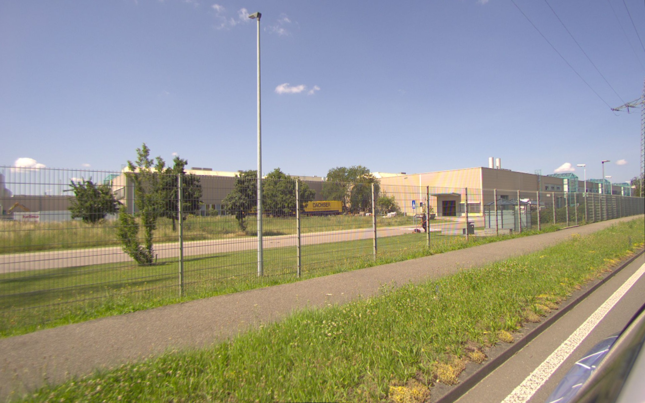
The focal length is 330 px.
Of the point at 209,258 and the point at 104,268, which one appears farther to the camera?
the point at 209,258

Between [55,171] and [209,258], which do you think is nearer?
[55,171]

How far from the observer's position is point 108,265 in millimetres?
13776

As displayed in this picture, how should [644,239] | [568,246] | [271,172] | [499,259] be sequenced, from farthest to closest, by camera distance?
[271,172]
[644,239]
[568,246]
[499,259]

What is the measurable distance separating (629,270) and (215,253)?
15.7 metres

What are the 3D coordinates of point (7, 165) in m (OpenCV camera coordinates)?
(-4.00, -0.40, 4.29)

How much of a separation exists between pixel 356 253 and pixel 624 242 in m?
9.02

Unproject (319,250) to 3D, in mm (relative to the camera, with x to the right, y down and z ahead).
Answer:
(54, 2548, 16814)

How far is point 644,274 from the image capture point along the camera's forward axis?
21.8 feet

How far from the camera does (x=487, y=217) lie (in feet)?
42.7

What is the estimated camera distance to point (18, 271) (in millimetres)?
13248

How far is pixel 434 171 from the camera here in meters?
80.0

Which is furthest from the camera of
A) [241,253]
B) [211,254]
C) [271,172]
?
[271,172]

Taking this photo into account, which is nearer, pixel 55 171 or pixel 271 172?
pixel 55 171

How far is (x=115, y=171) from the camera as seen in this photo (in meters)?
5.08

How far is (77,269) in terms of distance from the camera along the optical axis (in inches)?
505

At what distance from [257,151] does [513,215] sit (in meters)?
11.5

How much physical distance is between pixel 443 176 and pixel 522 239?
227 ft

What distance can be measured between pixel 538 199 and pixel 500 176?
220 feet

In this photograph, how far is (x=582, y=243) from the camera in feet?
32.2

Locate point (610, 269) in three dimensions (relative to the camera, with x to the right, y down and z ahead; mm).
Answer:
(5981, 1406, 6821)

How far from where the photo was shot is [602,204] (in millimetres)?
25715

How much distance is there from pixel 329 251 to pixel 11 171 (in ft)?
42.9
